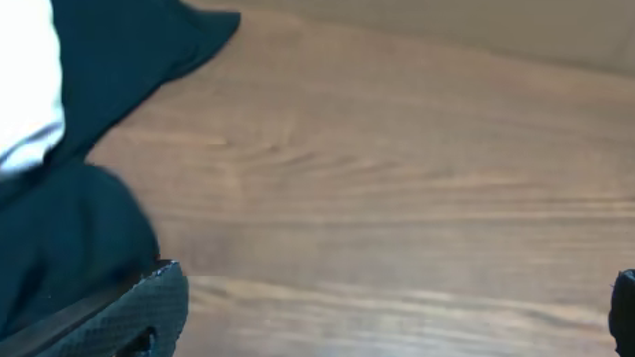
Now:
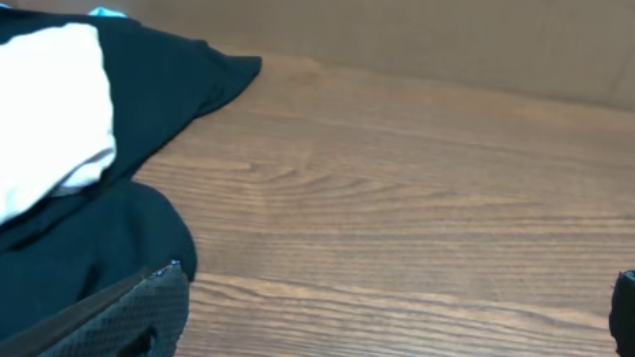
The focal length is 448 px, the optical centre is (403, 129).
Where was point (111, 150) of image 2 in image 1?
[59, 125]
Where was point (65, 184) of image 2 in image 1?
[0, 168]
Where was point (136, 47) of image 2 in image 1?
[93, 0]
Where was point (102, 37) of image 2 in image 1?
out of view
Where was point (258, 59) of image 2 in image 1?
[236, 15]
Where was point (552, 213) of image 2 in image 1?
[555, 195]
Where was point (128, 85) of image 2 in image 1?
[84, 44]
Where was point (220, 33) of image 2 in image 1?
out of view
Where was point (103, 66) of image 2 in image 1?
[52, 23]
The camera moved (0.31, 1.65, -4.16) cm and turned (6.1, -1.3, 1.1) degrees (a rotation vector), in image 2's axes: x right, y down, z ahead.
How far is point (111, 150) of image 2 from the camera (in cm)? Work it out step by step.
Match in image 1: (59, 125)
Lens distortion: small
Corrected for the turn = (59, 125) rotated by (-6.1, 1.3, -1.1) degrees = (74, 179)
Shift in x = 74 - 111 = -37 px
Pixels from centre = 74 - 403 = -329 px
Depth = (focal length * move right - pixels from centre * move ahead) / shift = (448 * 0.31 - (-329) * (-4.16)) / (-37) = (138.88 - 1368.64) / (-37) = -1229.76 / (-37) = 33.2 cm
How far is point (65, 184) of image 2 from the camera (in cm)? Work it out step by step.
Match in image 1: (0, 168)
Lens distortion: small
Corrected for the turn = (0, 168) rotated by (-6.1, 1.3, -1.1) degrees = (13, 223)
Shift in x = 13 - 65 = -52 px
Pixels from centre = 13 - 403 = -390 px
Depth = (focal length * move right - pixels from centre * move ahead) / shift = (448 * 0.31 - (-390) * (-4.16)) / (-52) = (138.88 - 1622.4) / (-52) = -1483.52 / (-52) = 28.5 cm
